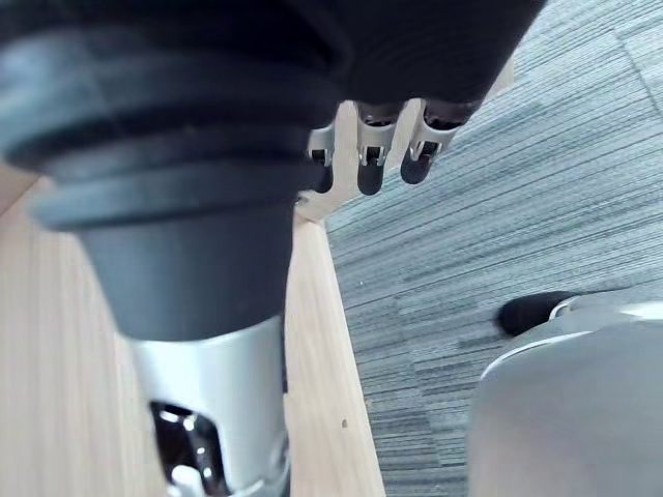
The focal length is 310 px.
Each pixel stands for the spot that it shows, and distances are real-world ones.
- distance between point (102,395) and point (272,437): 33.3 centimeters.
- point (272,437) vs point (102,395) closest: Point (272,437).
- point (537,449) depth (from camera): 15.2 centimeters.
- point (634,202) depth value: 47.2 centimeters.
- sensor-to-point (652,197) distance: 46.1 centimeters.
- point (652,197) to point (634,202) dist: 2.3 centimeters.
- camera-to-point (608,158) distance: 49.4 centimeters.
- d(point (572,158), point (608,158)): 4.9 centimeters.
